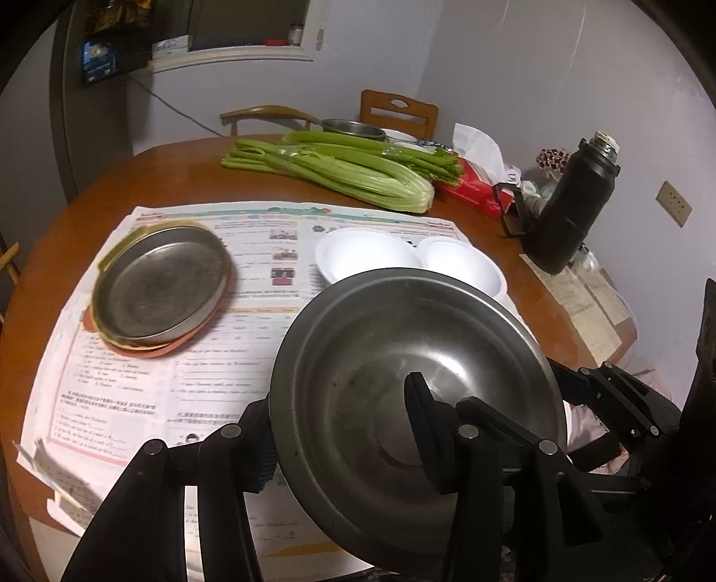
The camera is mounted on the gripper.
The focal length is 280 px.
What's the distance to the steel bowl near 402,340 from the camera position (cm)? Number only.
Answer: 14.7
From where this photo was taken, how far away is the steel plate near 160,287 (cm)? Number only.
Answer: 21.4
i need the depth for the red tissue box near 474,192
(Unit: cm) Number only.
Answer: 49.4
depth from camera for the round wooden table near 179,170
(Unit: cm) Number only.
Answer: 42.2
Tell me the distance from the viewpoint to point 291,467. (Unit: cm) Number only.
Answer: 7.4
